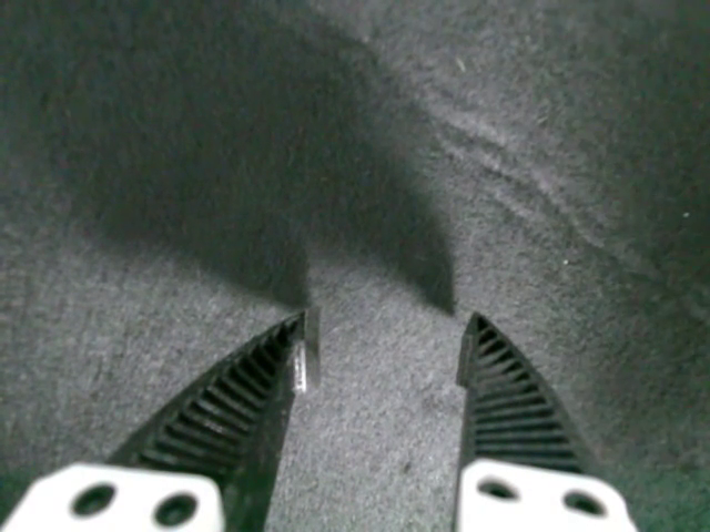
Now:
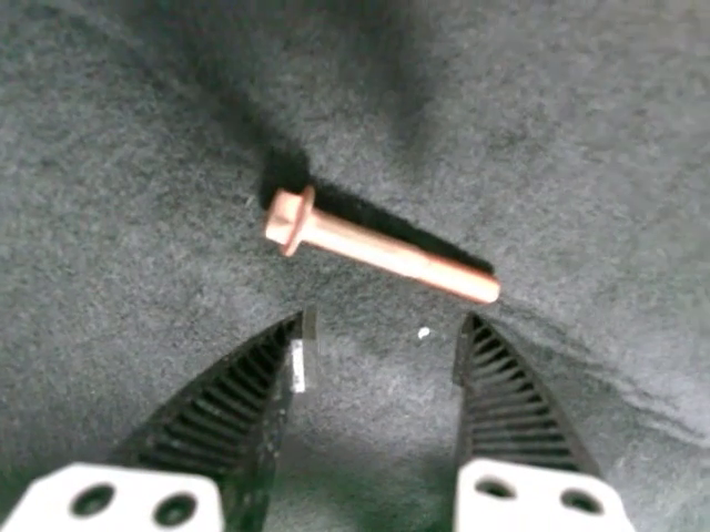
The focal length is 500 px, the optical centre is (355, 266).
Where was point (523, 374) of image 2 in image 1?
on the gripper
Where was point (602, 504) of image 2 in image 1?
on the gripper
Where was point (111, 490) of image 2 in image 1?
on the gripper
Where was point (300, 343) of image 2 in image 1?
moved
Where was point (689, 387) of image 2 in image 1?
out of view
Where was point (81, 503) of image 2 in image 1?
on the gripper
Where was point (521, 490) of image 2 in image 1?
on the gripper
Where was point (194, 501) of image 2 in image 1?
on the gripper
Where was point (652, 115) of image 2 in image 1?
out of view
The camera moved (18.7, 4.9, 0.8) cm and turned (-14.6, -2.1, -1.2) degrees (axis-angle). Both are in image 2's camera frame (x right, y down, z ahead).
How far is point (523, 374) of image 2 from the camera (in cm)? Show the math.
Same point in image 1: it moves with the camera, so can't triangulate
Estimated depth ≈ 10.8 cm
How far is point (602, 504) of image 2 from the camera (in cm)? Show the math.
Same point in image 1: it moves with the camera, so can't triangulate
Estimated depth ≈ 7.5 cm
